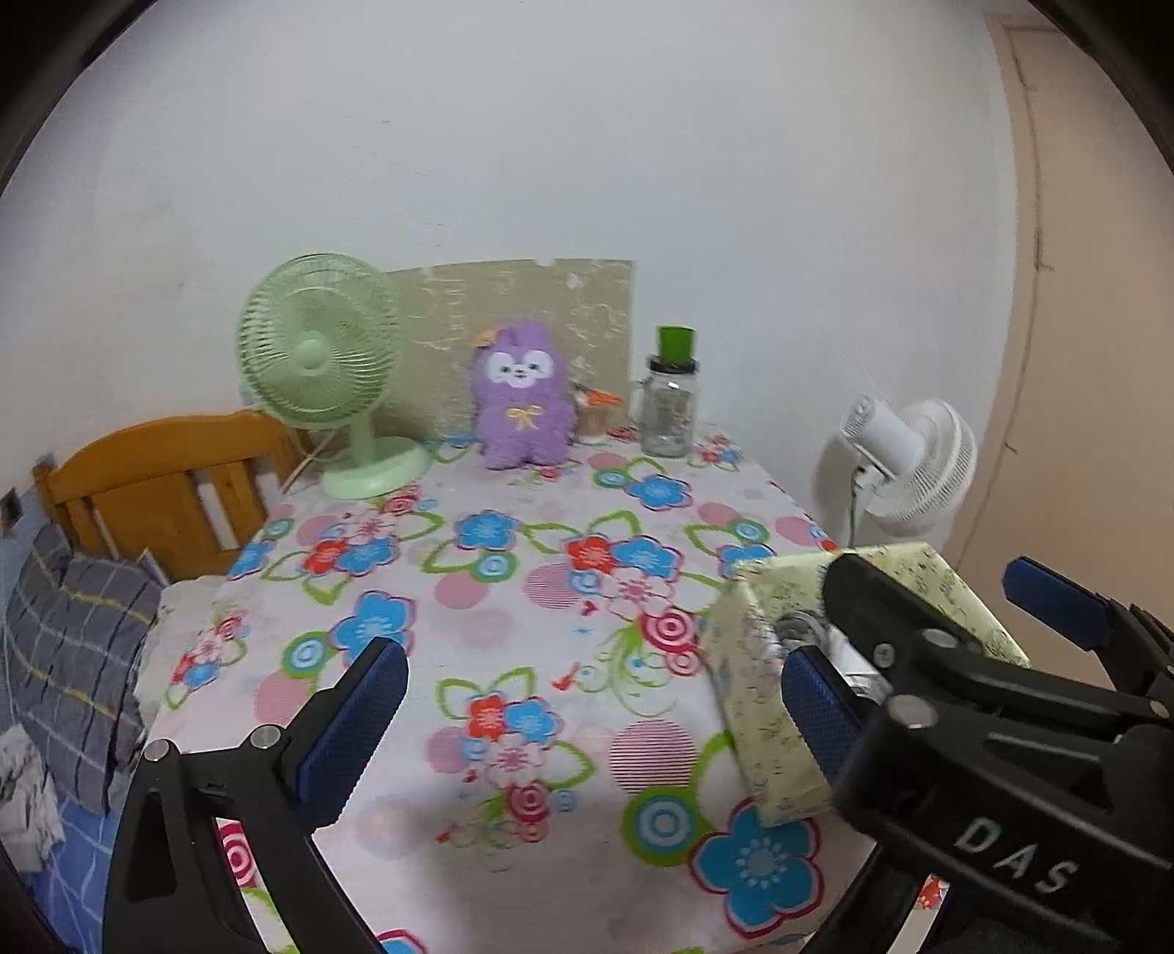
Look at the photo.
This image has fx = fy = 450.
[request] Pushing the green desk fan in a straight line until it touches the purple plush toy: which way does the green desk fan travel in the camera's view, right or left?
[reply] right
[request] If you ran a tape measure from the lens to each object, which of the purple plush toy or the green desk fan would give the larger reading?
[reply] the purple plush toy
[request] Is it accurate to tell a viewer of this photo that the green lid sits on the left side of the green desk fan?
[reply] no
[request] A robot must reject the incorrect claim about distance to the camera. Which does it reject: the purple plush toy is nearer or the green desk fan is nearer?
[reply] the purple plush toy is nearer
